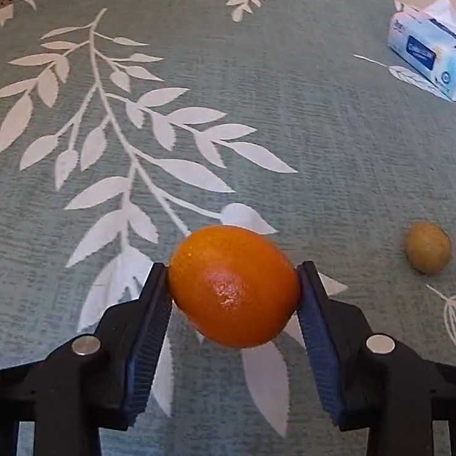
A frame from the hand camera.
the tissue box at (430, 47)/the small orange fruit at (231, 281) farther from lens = tissue box
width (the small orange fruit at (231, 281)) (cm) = 4.0
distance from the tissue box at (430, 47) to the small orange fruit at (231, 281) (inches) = 13.9
